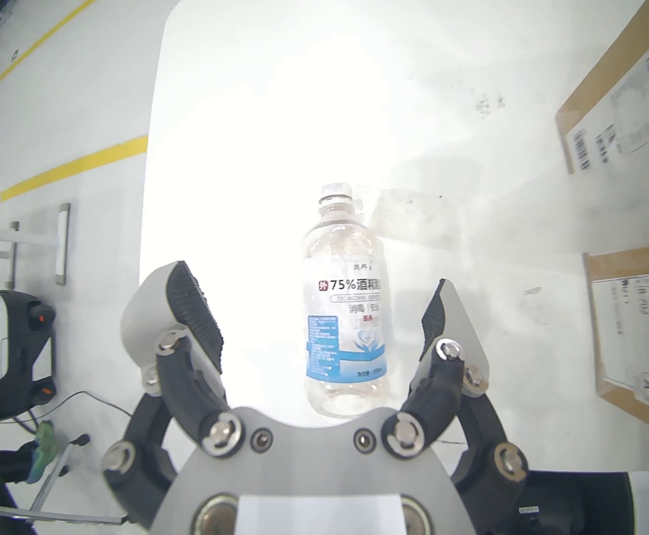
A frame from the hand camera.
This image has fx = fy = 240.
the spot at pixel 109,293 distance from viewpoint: 117.1 cm
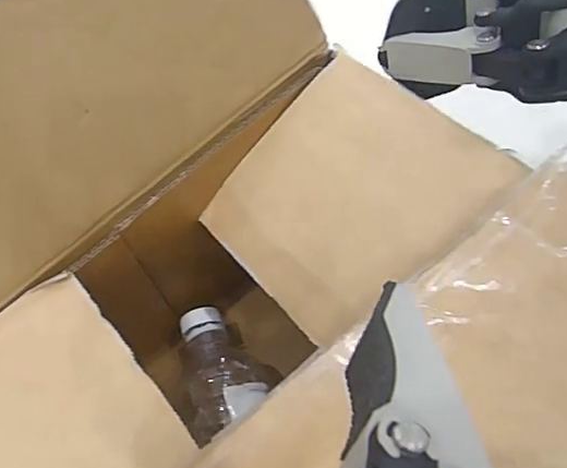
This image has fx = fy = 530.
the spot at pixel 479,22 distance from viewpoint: 28.0 cm
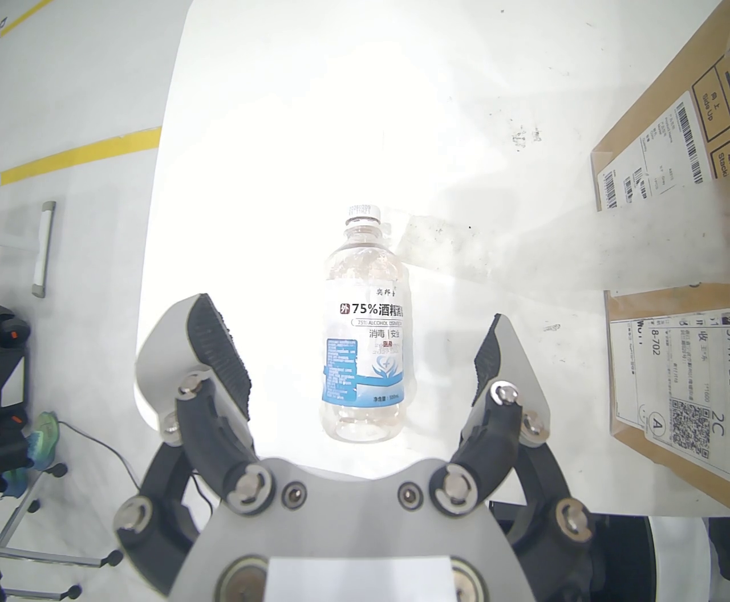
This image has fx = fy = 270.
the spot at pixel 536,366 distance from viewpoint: 21.9 cm
